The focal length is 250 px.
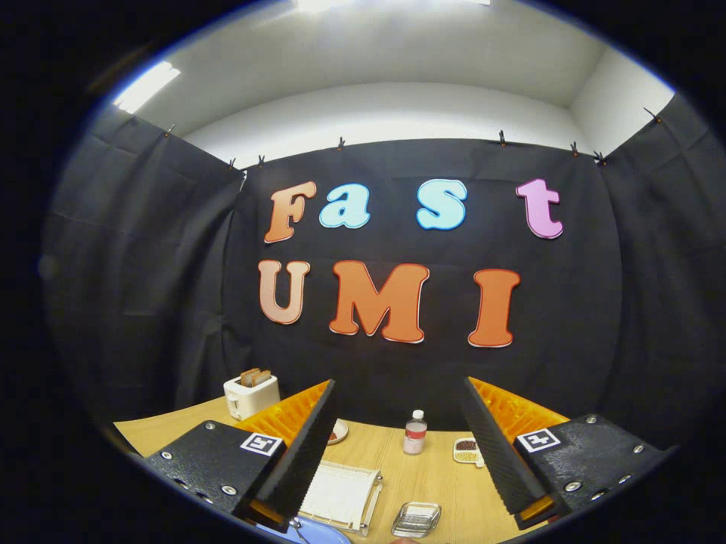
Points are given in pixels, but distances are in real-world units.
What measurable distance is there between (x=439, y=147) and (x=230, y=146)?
4.985 feet

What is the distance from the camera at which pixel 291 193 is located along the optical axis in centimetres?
104.4

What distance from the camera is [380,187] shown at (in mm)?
901

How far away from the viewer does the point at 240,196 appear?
1134 millimetres

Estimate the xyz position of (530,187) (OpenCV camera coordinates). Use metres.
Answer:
(0.598, -0.373, 0.708)

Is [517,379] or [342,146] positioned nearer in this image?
[517,379]

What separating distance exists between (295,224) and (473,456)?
3.718ft

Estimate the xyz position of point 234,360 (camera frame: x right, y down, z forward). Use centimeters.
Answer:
(-60.2, 44.8, 95.7)

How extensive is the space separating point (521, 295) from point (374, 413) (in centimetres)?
67.6

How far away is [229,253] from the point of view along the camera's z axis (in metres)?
1.06

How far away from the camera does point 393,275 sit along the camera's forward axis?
31.53 inches

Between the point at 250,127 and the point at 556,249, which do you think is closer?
the point at 556,249

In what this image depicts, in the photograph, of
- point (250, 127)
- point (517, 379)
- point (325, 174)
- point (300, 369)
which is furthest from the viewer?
point (250, 127)

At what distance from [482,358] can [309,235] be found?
0.81 metres

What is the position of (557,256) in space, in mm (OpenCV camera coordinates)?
(635, -68, 633)

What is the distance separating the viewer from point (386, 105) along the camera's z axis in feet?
3.61

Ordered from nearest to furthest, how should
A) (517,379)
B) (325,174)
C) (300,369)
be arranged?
(517,379)
(300,369)
(325,174)

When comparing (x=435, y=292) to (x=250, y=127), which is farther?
(x=250, y=127)

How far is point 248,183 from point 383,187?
0.76 metres

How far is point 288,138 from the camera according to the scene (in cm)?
123.8

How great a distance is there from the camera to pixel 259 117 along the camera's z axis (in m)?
1.43

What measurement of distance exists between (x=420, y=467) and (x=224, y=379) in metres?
0.93

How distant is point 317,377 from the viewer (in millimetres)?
832
